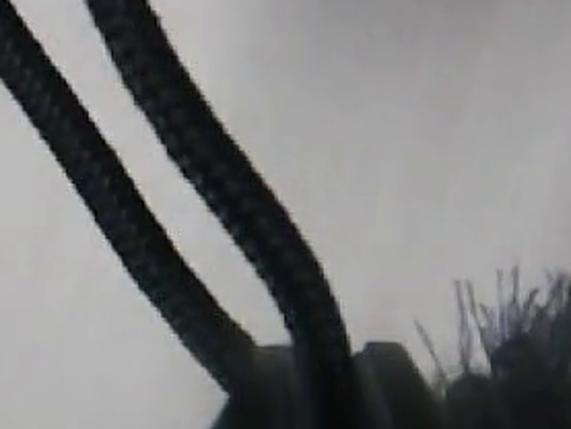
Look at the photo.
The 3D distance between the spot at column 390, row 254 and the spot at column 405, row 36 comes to 7.5 centimeters.
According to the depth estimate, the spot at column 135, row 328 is 41.9 centimeters from the camera.
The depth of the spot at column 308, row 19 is 37.4 centimeters.
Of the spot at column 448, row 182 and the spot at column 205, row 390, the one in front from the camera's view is the spot at column 448, row 182.
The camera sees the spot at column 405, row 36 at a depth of 34.4 centimeters.
